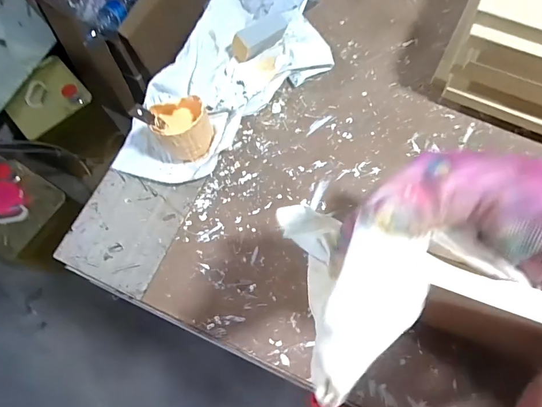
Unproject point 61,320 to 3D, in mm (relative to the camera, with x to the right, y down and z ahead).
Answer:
(-741, 414, 1291)

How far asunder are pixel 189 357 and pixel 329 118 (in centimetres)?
111.0

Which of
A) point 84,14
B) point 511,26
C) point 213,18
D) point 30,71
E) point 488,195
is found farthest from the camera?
point 30,71

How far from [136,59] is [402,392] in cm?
120.5

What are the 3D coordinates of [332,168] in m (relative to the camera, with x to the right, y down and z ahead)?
(0.071, -0.040, 0.421)

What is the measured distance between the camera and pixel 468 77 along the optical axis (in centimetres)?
41.4

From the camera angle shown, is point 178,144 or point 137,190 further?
point 137,190

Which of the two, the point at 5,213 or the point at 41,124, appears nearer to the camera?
the point at 5,213

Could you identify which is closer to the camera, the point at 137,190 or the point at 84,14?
the point at 137,190

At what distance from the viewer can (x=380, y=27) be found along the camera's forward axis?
49.2cm

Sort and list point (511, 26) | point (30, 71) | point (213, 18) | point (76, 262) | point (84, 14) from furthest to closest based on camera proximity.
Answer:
point (30, 71)
point (84, 14)
point (213, 18)
point (76, 262)
point (511, 26)

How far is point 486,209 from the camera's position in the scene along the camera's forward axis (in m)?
0.153

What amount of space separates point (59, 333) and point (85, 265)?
1.160 metres

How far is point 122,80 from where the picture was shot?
1217 millimetres

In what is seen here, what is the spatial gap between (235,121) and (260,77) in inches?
2.53

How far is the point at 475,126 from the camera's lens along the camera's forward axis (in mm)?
435

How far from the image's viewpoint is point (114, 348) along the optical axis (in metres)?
1.275

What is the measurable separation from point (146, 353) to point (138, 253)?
3.323 feet

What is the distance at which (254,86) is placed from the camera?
0.439 metres

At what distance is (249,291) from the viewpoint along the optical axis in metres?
0.374

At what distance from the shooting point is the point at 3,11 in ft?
3.477

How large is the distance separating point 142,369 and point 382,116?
3.905ft

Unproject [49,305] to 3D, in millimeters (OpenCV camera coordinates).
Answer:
(-785, 361, 1290)
